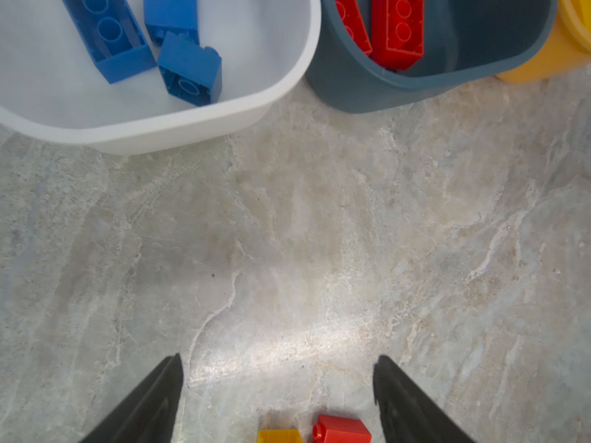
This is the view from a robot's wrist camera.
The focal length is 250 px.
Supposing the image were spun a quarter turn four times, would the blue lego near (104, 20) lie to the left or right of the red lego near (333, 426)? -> left
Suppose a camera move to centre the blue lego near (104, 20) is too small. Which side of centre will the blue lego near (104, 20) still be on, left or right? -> left
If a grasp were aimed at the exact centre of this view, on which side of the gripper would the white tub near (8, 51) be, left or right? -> left
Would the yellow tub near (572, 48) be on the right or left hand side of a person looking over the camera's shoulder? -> right
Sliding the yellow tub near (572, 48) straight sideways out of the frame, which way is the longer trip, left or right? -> left
